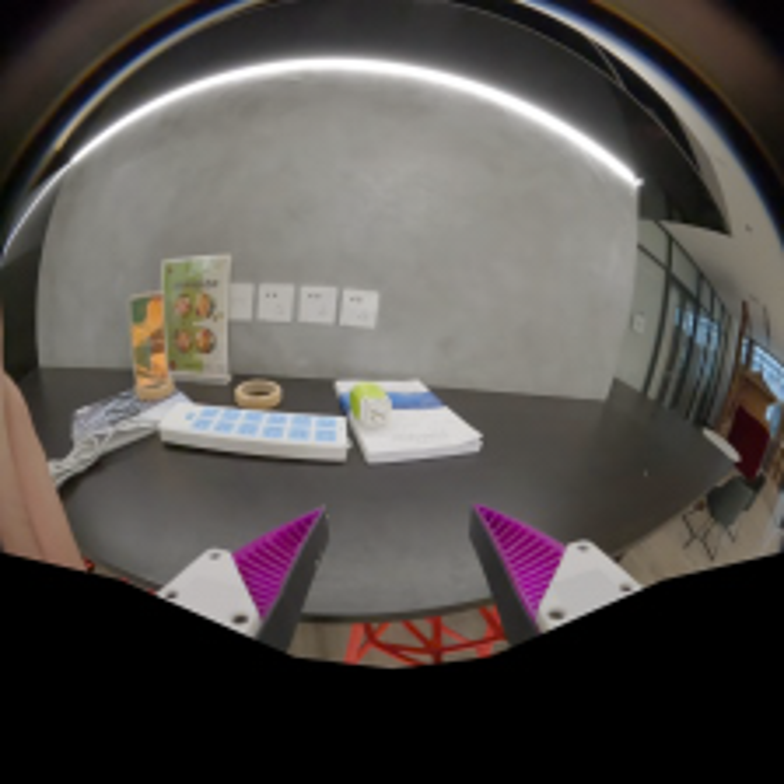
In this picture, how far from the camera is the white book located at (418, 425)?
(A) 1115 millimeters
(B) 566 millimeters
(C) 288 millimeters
(B)
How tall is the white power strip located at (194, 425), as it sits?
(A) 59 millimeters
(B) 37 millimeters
(B)
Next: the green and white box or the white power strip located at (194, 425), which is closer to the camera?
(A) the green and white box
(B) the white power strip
(B)
